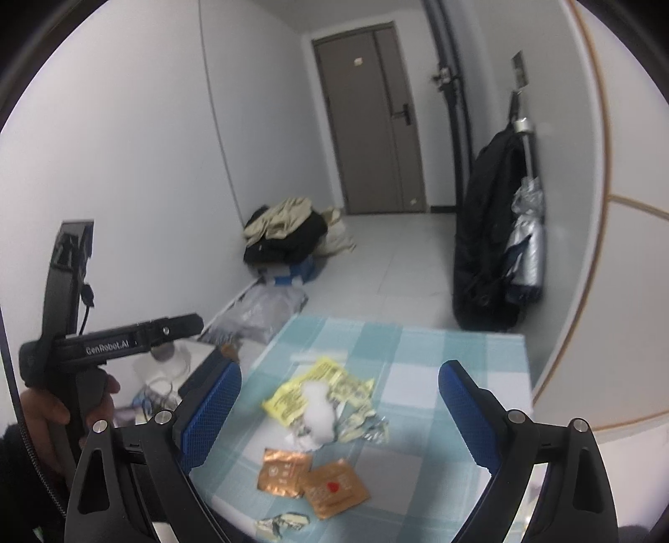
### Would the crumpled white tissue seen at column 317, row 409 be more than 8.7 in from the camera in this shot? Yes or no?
Yes

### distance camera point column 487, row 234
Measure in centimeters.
Somewhere near 41.9 cm.

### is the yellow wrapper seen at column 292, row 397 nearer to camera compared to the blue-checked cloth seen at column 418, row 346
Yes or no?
Yes

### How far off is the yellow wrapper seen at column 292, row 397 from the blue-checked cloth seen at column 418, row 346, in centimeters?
Just about 20.5 cm.

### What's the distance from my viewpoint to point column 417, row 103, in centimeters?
I'd estimate 174.7 cm.

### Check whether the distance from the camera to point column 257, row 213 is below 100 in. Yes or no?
Yes

